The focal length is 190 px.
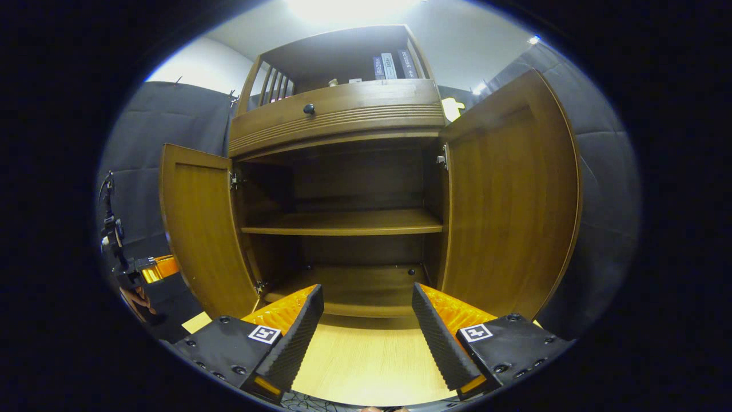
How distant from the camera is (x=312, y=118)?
0.33 meters

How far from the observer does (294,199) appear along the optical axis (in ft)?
2.33

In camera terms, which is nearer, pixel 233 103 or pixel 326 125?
pixel 326 125

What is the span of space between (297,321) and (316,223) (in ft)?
1.29

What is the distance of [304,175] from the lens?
0.69 m

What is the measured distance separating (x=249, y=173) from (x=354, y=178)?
37.7cm

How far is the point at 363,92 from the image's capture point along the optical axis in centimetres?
31.5

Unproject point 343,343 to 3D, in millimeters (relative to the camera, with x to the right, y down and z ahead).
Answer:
(-70, 441, 402)

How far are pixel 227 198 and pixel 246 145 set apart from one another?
163 mm

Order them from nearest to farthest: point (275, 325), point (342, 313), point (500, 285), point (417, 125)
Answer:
point (275, 325) < point (500, 285) < point (417, 125) < point (342, 313)

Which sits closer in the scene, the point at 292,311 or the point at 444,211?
the point at 292,311

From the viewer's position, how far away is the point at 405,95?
307 millimetres

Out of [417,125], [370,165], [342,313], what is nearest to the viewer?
[417,125]

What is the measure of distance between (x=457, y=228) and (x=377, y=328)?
441 mm

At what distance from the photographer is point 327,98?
32.4 cm

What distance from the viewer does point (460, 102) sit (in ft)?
3.36

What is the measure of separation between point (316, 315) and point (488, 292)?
0.21 m

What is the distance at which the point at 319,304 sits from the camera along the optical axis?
13.3 cm

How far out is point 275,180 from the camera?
1.995 ft

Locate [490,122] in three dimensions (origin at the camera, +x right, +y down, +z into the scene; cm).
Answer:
(13.7, -11.0, 14.7)

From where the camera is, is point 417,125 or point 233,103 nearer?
point 417,125

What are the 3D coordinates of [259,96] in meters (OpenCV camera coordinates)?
(-0.422, -0.509, 0.492)

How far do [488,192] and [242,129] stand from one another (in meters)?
0.55
